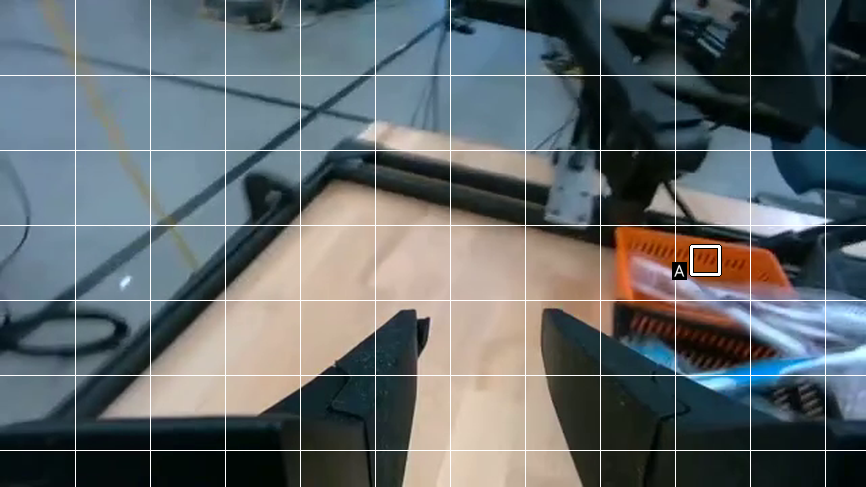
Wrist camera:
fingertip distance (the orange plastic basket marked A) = 0.42 m
